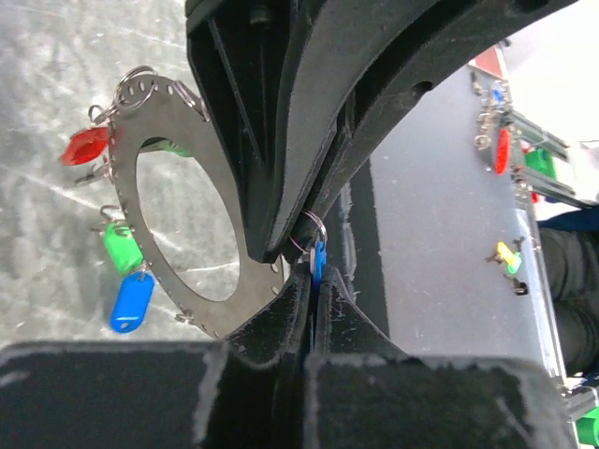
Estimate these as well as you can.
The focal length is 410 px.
From where the camera sits, does the surface at (x=262, y=292) lie nearer than the held key located at (x=317, y=260)? Answer: no
Is the surface at (x=522, y=342) more distant from the camera than 30 cm? Answer: yes
Tell me: the surface at (x=301, y=180) or the surface at (x=213, y=100), which is nearer the camera? Answer: surface at (x=301, y=180)
Measure the held key located at (x=317, y=260) to the surface at (x=213, y=100), straight line. Use centimetres. Round it. Leave out the unit. Answer: 6
What is the distance between the camera and the surface at (x=217, y=75) (centimetres)? Round it. Leave out the unit. Answer: 13
In terms of distance to the camera, which is greater: the surface at (x=109, y=209) or the surface at (x=368, y=292)? Answer: surface at (x=368, y=292)
How far is the surface at (x=217, y=75) from the surface at (x=522, y=342) (centimetres)? Round it. Leave out the unit. Answer: 67
how far between the surface at (x=262, y=292) and the surface at (x=109, y=209)
Use centimetres. Round it. Leave out the unit. Answer: 20
